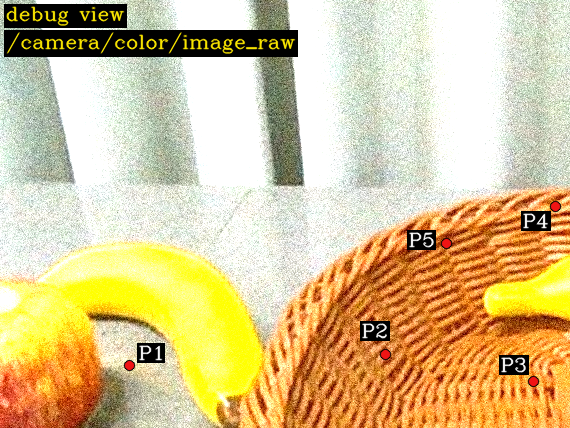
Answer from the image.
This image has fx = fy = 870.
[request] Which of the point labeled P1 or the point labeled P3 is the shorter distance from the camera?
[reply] The point labeled P3.
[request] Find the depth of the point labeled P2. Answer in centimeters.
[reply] 37.4 cm.
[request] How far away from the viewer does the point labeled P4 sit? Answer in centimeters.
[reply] 41.9 cm.
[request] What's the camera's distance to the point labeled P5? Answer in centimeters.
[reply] 41.0 cm.
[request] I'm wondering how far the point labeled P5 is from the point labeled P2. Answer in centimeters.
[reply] 6.8 cm.
